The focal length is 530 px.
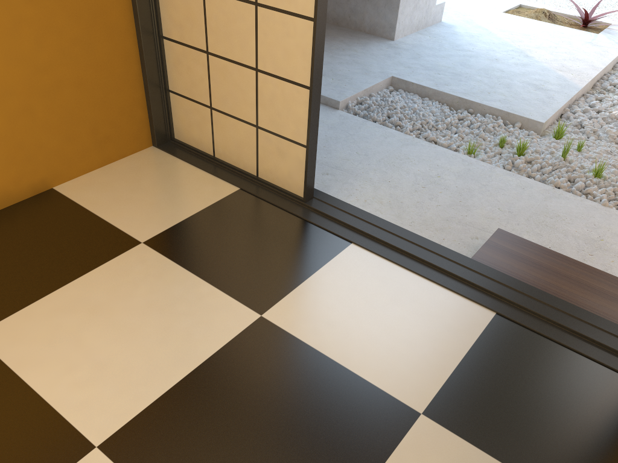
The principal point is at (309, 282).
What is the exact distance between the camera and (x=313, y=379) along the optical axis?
5.69 feet

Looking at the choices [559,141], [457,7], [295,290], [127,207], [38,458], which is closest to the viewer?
[38,458]

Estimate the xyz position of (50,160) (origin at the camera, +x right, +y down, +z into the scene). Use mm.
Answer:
(-1181, -558, 2438)

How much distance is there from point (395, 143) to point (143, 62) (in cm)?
157

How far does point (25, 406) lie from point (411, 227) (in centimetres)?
185

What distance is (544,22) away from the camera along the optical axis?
18.3 ft

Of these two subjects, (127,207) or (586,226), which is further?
(586,226)

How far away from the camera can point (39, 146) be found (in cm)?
237

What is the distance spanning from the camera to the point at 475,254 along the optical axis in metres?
2.36

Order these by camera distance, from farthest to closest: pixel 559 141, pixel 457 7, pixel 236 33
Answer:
pixel 457 7 > pixel 559 141 > pixel 236 33

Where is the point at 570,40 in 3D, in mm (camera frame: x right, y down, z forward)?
(2505, -2317, 5114)

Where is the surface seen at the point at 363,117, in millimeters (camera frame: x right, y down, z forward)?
(379, -1153, 3742)

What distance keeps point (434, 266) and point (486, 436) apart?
0.79 metres

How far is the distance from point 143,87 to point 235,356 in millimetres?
1616

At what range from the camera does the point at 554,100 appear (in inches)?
154

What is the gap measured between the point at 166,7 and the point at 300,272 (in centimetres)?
141

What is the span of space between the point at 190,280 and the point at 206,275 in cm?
7

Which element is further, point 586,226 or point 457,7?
point 457,7

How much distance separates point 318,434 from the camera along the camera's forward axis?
5.18 ft

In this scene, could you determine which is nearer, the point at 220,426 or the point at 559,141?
the point at 220,426

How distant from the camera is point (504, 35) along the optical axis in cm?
511

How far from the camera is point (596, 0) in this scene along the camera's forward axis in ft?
23.0

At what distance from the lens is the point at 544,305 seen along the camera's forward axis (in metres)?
2.05
